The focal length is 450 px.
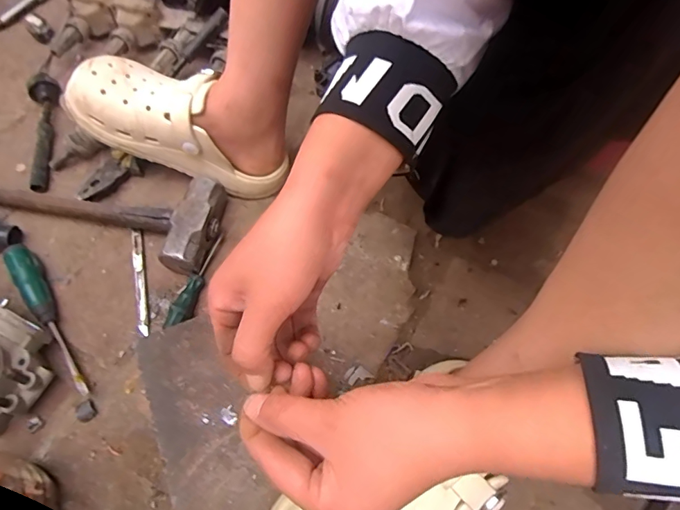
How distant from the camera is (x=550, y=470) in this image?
7.97 inches

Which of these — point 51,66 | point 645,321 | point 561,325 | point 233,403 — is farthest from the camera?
point 51,66

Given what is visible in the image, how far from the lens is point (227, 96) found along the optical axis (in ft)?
1.504

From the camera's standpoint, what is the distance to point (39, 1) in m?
0.695

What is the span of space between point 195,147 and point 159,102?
58 mm

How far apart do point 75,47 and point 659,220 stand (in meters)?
0.727

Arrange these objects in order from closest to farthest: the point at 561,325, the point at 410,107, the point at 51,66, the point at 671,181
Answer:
the point at 671,181 < the point at 561,325 < the point at 410,107 < the point at 51,66

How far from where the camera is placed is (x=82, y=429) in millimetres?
404

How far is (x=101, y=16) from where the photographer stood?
629 mm

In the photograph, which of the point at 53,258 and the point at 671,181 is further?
the point at 53,258

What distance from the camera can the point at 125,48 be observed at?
2.001ft

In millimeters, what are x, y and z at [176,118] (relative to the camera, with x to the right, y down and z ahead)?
(-170, -142, 458)

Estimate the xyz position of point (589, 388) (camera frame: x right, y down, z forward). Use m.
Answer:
(0.108, 0.058, 0.206)

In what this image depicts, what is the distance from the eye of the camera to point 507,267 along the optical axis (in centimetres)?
52.3

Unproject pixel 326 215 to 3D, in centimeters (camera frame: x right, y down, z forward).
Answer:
(-0.8, -2.2, 25.8)

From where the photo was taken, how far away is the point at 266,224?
0.260 metres

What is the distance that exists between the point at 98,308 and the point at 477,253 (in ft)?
1.381

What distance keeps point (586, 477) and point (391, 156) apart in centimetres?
19.0

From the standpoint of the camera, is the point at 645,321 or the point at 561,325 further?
the point at 561,325

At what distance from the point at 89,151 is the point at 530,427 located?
0.571 meters

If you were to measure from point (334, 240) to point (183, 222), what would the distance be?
266mm

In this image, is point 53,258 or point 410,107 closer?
point 410,107

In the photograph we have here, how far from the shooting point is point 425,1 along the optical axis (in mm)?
261
